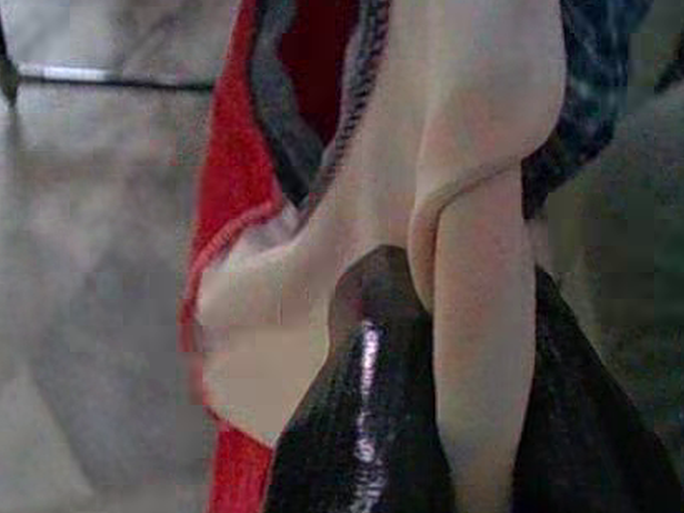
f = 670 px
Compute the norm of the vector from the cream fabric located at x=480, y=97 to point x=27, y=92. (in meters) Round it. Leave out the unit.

0.93

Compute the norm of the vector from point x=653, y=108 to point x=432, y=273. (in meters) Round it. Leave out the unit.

0.43

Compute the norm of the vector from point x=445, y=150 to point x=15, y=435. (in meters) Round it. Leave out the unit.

0.69

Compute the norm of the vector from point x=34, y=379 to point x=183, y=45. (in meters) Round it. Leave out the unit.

0.48

